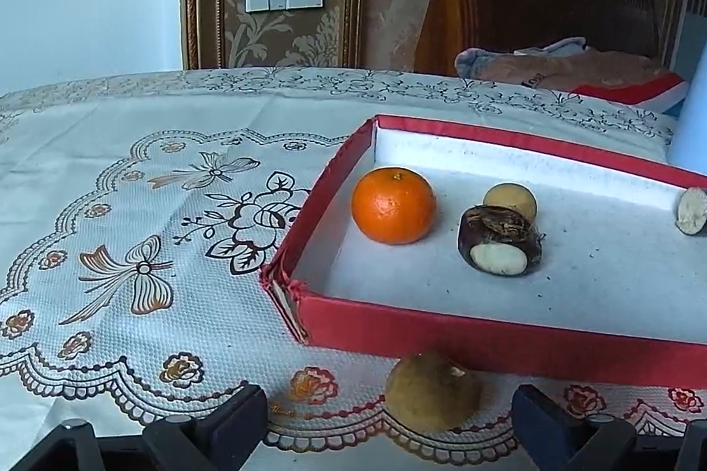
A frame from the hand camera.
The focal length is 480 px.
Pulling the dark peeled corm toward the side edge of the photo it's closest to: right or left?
right
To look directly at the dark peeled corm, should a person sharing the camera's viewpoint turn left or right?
right
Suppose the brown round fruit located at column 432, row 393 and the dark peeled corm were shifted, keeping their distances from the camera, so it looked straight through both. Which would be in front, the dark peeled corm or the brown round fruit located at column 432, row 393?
the brown round fruit
